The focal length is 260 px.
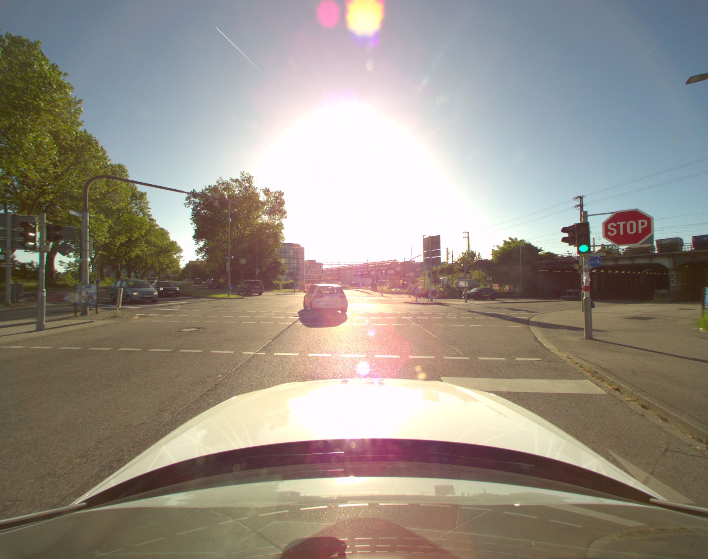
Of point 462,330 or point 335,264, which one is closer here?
point 462,330

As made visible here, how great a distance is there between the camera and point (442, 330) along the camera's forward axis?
27.1ft

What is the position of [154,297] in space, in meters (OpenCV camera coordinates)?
(-14.25, 1.34, 18.48)

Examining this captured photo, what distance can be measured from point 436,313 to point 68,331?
1374 centimetres

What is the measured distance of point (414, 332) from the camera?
7.93m

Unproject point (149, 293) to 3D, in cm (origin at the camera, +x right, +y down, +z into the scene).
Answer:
(-1444, 104, 1822)

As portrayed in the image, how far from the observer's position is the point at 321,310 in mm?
12135

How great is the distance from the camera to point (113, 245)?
53898 mm

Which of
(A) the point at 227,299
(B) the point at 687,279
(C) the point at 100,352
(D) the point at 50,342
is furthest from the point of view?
(B) the point at 687,279

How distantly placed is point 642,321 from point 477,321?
218 inches

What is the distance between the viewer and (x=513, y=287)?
1586 inches

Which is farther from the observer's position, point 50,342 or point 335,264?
point 335,264

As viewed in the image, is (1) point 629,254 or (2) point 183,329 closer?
(2) point 183,329

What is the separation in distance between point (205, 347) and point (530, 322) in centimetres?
1129

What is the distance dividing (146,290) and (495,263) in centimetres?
4934

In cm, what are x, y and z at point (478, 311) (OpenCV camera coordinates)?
(680, 187, 1503)

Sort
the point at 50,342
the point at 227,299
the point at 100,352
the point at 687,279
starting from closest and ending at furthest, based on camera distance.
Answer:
the point at 100,352 < the point at 50,342 < the point at 227,299 < the point at 687,279

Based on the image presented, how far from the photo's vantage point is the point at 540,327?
30.5 feet

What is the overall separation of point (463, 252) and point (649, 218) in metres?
71.5

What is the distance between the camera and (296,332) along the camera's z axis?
25.8ft

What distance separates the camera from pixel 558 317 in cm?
1216

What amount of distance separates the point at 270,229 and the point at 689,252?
2419 inches

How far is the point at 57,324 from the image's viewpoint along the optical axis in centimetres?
895
